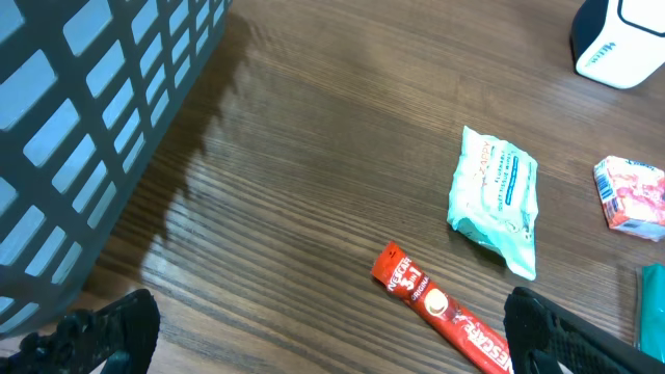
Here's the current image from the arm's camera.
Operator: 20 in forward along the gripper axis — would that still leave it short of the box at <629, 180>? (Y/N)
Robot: N
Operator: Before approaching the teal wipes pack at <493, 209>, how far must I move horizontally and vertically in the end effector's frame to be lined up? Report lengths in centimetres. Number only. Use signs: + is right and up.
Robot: [12.7, -6.1]
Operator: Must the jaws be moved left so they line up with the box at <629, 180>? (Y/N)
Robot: N
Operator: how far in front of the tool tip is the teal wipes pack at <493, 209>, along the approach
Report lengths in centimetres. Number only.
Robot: 16.2
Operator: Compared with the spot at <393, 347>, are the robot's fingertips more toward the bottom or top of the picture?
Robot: top
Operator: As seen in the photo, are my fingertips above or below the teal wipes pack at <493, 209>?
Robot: below
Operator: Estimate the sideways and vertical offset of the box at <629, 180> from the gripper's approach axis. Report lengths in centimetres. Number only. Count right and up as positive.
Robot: [28.1, -6.1]
